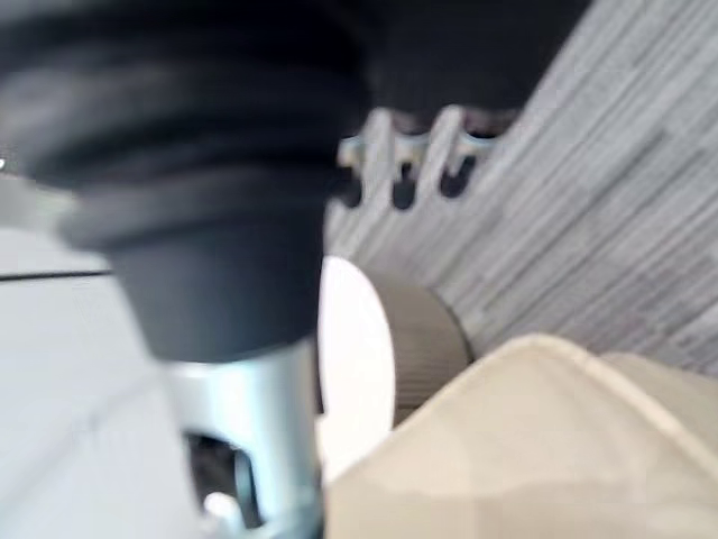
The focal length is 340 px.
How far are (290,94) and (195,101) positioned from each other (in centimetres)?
1.2

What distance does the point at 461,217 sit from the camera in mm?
793

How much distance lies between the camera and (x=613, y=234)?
1.750 feet

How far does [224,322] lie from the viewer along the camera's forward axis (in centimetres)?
5.6

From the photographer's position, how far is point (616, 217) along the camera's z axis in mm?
534

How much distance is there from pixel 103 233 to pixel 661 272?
25.24 inches

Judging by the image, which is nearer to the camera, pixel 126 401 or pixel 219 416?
pixel 219 416

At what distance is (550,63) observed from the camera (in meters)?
0.078

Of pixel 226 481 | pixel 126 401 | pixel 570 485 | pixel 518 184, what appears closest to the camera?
pixel 226 481

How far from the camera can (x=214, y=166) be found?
0.047m

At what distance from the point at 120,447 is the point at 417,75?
1032 millimetres

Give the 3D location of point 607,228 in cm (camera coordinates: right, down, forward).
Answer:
(41.1, -8.6, 54.1)

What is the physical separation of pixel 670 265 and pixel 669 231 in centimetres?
4.9

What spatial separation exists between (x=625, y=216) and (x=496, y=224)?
225 mm

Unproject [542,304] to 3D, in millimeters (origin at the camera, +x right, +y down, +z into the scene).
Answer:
(344, 40, 606)

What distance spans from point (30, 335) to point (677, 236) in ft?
4.787

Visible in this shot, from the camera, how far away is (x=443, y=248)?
0.826m

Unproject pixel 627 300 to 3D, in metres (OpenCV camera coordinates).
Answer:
(0.414, 0.027, 0.505)

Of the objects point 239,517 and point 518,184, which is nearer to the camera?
point 239,517

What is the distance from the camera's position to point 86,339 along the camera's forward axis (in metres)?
1.018

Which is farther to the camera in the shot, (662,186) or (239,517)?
(662,186)

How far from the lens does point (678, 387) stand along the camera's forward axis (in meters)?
0.171

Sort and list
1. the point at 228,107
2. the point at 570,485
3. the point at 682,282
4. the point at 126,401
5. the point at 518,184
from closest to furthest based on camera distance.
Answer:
the point at 228,107, the point at 570,485, the point at 682,282, the point at 518,184, the point at 126,401
